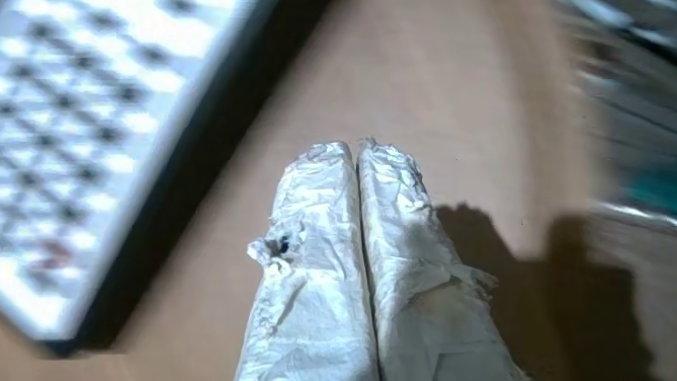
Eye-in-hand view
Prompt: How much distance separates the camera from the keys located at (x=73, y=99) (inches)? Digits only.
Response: 8.3

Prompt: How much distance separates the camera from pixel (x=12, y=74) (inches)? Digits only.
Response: 8.6

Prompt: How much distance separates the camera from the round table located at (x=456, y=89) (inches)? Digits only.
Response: 8.7

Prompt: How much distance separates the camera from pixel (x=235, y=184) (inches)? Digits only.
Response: 9.4

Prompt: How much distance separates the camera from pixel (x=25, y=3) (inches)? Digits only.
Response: 8.4

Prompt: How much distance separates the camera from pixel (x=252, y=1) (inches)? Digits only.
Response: 7.7

